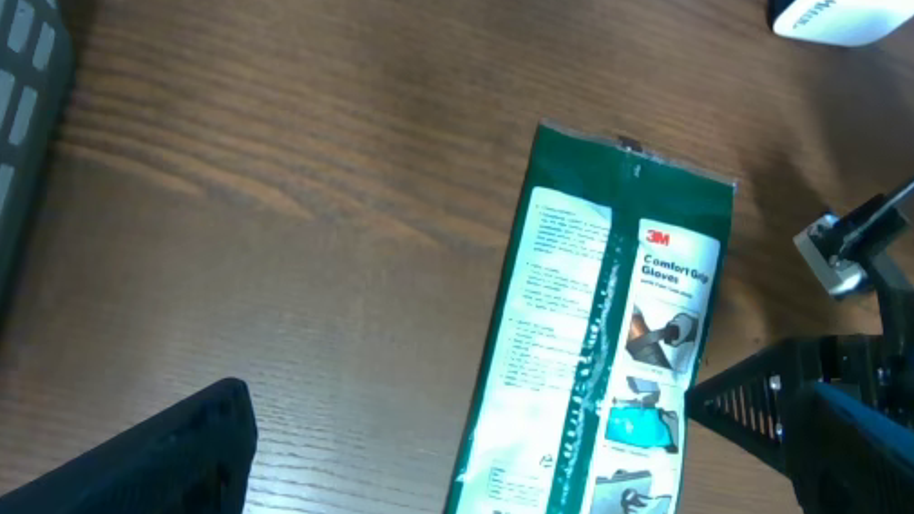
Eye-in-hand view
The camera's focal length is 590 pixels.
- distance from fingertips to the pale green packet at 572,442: 0.268 meters
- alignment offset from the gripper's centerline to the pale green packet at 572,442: 0.034 meters to the right, then 0.201 meters down
